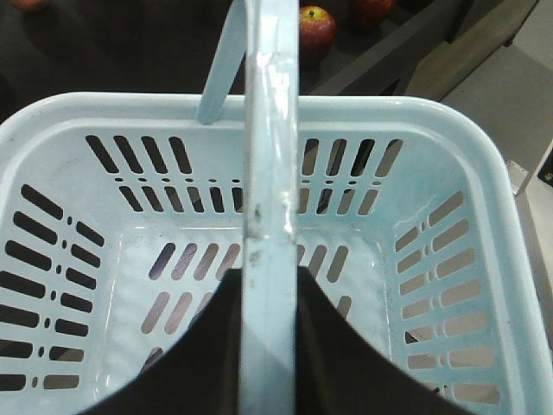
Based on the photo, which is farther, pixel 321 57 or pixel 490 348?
pixel 321 57

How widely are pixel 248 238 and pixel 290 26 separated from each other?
0.184 feet

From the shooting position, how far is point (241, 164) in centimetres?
27.8

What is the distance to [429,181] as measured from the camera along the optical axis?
0.257 meters

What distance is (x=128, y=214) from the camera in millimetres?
340

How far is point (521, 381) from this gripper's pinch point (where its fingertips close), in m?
0.134

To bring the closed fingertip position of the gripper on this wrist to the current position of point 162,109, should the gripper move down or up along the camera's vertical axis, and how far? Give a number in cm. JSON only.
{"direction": "up", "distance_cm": 7.4}

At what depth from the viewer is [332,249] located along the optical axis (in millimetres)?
346

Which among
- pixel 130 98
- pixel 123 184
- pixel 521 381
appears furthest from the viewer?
pixel 123 184

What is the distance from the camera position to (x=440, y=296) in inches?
10.01

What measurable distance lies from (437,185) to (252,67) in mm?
180

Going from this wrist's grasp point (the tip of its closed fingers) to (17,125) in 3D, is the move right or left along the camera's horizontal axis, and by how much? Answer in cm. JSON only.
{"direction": "left", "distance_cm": 13.2}

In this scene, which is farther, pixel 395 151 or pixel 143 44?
pixel 143 44

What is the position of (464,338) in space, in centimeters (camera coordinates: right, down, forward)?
(10.1, 7.7, 22.2)

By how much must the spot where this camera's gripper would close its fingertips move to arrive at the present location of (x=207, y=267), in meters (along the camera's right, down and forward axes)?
(-0.049, 0.032, 0.220)

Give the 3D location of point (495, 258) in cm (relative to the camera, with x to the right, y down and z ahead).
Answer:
(10.9, 3.3, 20.6)

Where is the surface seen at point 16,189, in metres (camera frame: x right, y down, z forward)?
(-0.133, 0.000, 0.227)

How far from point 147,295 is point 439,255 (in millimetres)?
213

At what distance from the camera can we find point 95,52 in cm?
61.4

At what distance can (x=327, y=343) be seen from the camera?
0.260 ft

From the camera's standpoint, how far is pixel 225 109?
0.232 m

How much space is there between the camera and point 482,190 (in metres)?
0.220

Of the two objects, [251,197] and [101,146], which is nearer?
[251,197]

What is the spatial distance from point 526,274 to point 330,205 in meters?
0.156

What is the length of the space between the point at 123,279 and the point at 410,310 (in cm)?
21.5

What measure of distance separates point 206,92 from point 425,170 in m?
0.137

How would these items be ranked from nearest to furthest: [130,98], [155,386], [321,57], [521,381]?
[155,386] → [521,381] → [130,98] → [321,57]
